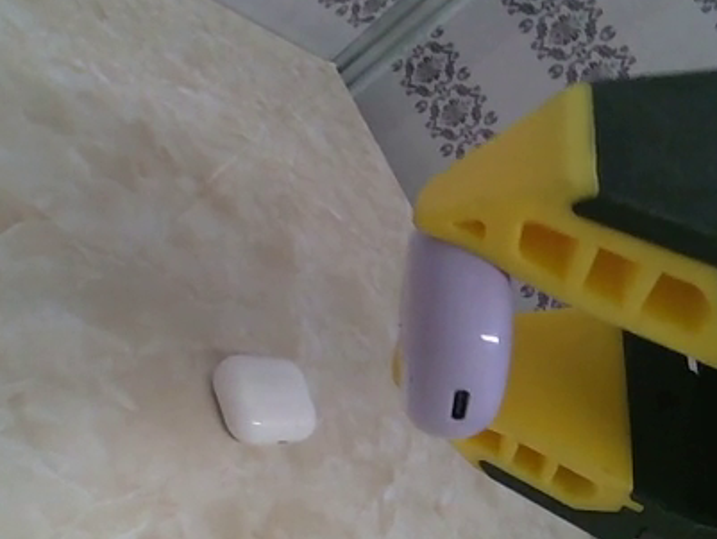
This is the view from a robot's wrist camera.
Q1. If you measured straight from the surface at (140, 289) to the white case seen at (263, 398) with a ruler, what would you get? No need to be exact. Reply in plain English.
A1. Measured point to point, the surface at (140, 289) and the white case seen at (263, 398) are 8 centimeters apart.

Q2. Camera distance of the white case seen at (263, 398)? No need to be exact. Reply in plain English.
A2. Looking through the camera, the white case seen at (263, 398) is about 33 centimeters away.

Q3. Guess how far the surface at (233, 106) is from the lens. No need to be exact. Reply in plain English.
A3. In camera coordinates, the surface at (233, 106) has a depth of 52 centimeters.

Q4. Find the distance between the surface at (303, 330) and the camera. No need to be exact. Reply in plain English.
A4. The surface at (303, 330) is at a depth of 43 centimeters.

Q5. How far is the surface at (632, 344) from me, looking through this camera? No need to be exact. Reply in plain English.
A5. The depth of the surface at (632, 344) is 19 centimeters.

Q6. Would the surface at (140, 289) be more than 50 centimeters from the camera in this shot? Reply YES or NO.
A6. NO.

